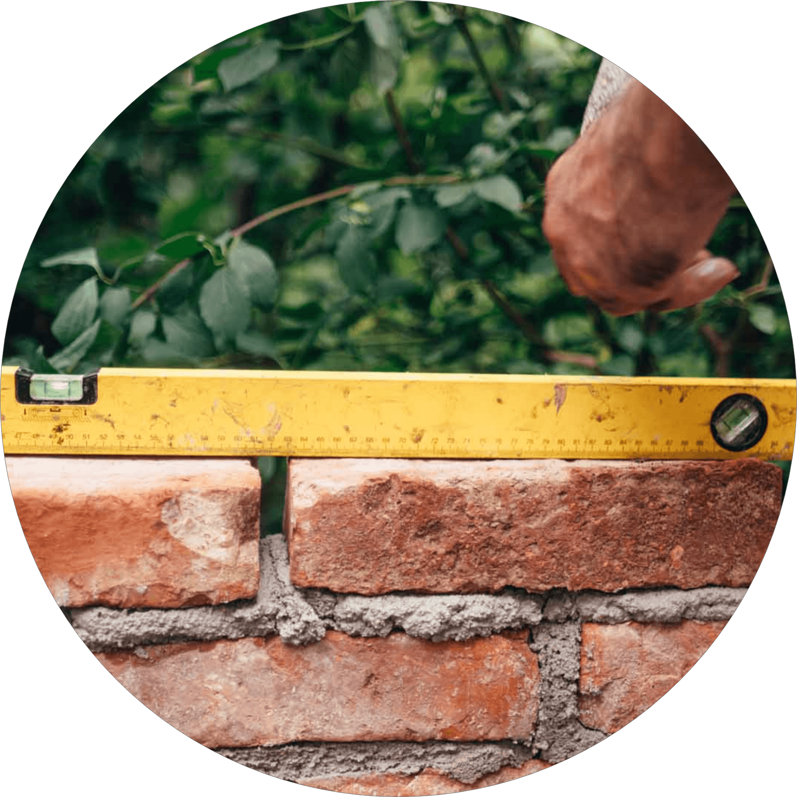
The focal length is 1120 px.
The breadth of the green leaf at pixel (x=224, y=304) is about 30 mm.
Based on the photo, the length of the red brick at pixel (x=527, y=523) is estimated at 280 mm.
The real-world distance between the green leaf at pixel (x=224, y=304) and the red brick at pixel (x=527, y=523) is approximately 219 mm.
Measured from the camera, the green leaf at pixel (x=224, y=304) is 659 mm away.
